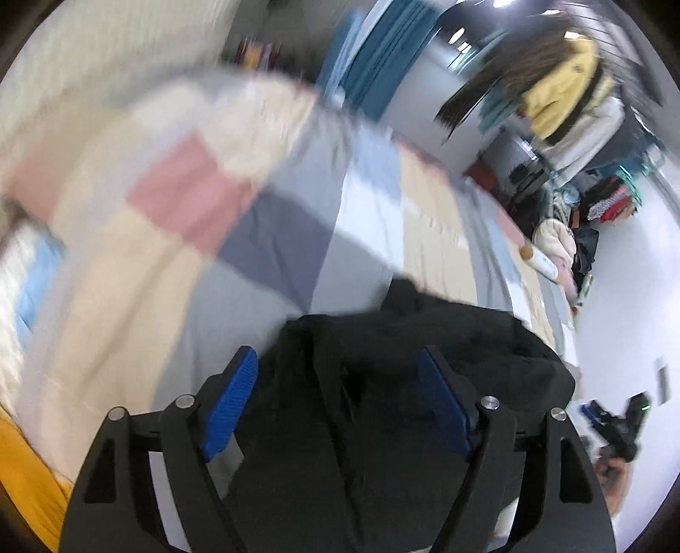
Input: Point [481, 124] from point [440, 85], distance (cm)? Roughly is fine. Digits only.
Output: 55
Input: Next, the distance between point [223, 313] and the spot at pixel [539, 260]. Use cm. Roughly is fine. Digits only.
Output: 111
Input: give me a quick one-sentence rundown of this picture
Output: A wide-angle view over a bed with a patchwork-patterned cover and a black garment on it, with gripper fingers in front, clothes hanging in the background and another gripper-like device at the right.
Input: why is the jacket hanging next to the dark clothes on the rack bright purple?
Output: It isn't purple, the bright jacket on the rack is yellow.
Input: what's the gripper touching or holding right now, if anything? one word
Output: Unsure
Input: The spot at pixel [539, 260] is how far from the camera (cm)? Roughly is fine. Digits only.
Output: 83
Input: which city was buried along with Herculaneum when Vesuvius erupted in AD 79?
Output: Pompeii was buried in that eruption.
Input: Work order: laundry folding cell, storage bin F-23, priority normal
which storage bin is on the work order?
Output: Bin F-23
